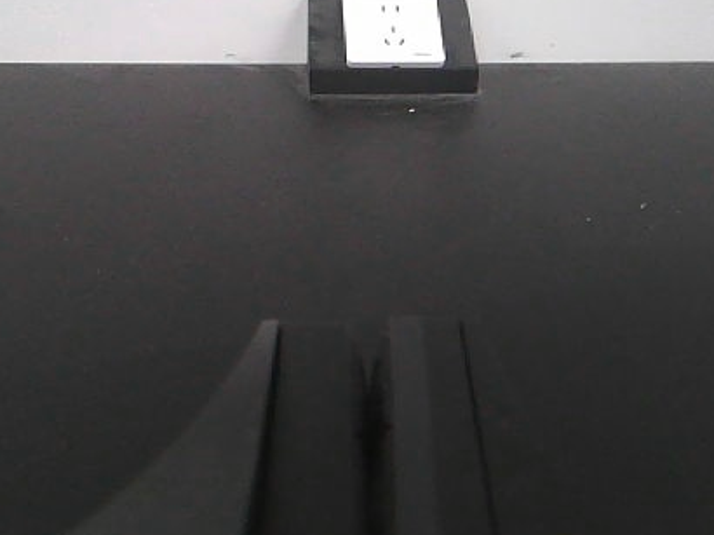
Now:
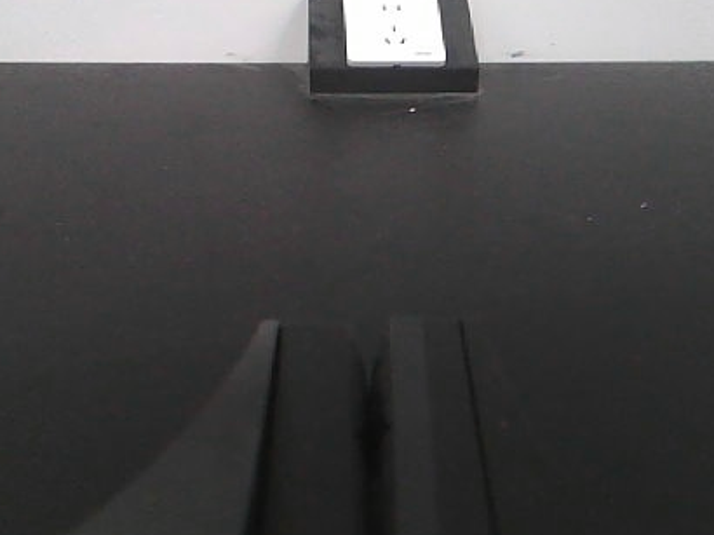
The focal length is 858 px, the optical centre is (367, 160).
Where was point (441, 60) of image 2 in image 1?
[440, 60]
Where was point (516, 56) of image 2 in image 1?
[515, 57]
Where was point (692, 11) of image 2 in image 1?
[690, 12]
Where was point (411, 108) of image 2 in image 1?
[411, 109]
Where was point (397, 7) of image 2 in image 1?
[396, 8]
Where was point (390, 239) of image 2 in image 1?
[390, 240]
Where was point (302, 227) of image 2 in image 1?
[302, 228]
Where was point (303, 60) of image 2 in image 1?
[303, 60]
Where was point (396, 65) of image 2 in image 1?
[395, 66]
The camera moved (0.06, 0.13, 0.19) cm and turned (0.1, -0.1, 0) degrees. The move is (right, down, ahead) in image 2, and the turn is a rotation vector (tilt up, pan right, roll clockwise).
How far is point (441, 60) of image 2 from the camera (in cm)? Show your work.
Same point in image 1: (440, 60)
Lens distortion: small
Without the rotation = (440, 60) rotated by (-0.1, 0.1, 0) degrees = (441, 62)
Disparity in y = 62 - 60 = 2 px, too small to triangulate
Estimated depth ≈ 74.9 cm
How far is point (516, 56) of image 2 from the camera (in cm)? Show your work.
Same point in image 1: (515, 57)
Lens distortion: small
Without the rotation = (515, 57) rotated by (-0.1, 0.1, 0) degrees = (517, 58)
Disparity in y = 58 - 56 = 2 px, too small to triangulate
Estimated depth ≈ 84.5 cm
